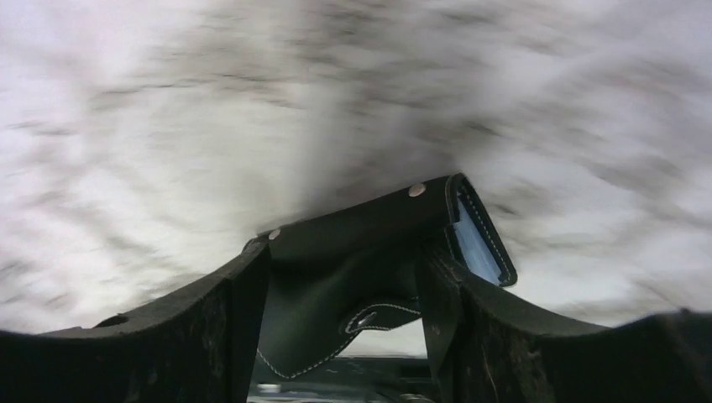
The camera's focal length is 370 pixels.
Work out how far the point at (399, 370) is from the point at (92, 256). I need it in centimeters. 21.3 centimeters
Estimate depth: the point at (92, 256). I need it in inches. 8.9 inches
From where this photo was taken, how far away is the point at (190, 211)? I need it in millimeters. 182 millimeters
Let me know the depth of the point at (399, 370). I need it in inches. 9.9 inches
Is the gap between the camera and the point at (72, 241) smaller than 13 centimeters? No
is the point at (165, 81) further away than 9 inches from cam No
